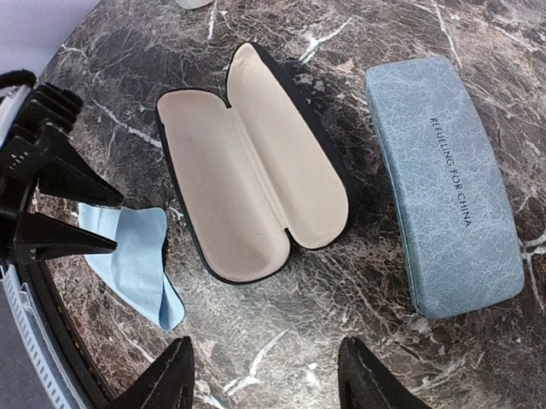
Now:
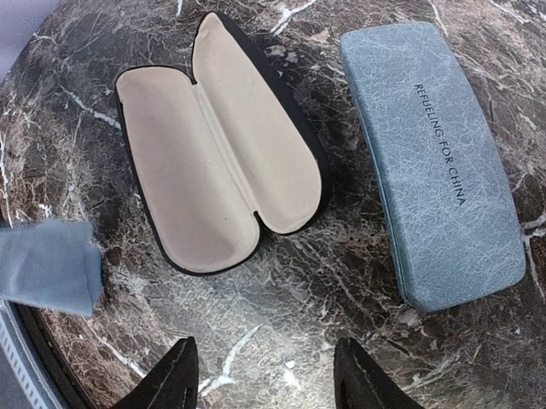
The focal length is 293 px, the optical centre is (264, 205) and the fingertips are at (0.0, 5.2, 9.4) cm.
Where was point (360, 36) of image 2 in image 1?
[383, 71]
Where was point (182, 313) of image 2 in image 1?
[214, 318]
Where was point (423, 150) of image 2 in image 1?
[436, 178]
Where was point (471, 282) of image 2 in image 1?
[475, 294]
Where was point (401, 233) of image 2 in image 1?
[415, 250]
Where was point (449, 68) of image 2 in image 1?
[461, 102]
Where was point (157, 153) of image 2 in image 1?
[197, 172]
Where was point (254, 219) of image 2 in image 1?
[285, 235]
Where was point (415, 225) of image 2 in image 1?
[427, 243]
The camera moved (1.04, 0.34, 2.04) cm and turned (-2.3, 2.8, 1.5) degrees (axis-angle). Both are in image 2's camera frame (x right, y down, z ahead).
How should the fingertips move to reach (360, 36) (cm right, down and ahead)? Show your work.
Same point in image 1: (383, 71)
Lens distortion: too large to triangulate
Depth ≈ 14.4 cm
Right of the camera ≈ 5.5 cm
Down from the camera ≈ -9.8 cm
Offset = (right, down, depth) − fingertips = (5.5, -9.8, 14.4) − (0.0, 5.2, 9.4) = (5.5, -15.0, 5.0) cm
Between the fingers? no
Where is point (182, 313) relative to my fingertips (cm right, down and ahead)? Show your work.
Same point in image 1: (214, 318)
Lens distortion: too large to triangulate
Depth ≈ 18.4 cm
Right of the camera ≈ -5.6 cm
Down from the camera ≈ 7.4 cm
Offset = (right, down, depth) − fingertips = (-5.6, 7.4, 18.4) − (0.0, 5.2, 9.4) = (-5.6, 2.2, 9.0) cm
Between the fingers? no
